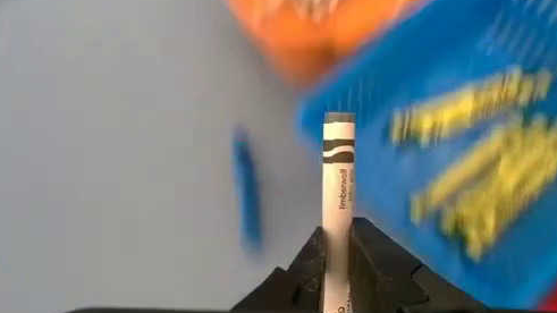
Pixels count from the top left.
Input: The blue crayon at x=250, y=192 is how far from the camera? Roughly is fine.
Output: It's about 197 mm away.
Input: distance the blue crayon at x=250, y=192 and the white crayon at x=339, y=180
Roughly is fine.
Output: 107 mm
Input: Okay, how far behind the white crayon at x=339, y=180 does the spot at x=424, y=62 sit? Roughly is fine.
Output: 120 mm, approximately.
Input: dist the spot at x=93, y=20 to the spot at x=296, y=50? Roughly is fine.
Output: Just about 145 mm.
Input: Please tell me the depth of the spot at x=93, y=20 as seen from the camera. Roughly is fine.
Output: It's about 258 mm away.
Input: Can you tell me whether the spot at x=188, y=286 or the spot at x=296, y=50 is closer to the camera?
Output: That would be the spot at x=188, y=286.
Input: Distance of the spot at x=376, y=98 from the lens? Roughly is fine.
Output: Close to 204 mm.
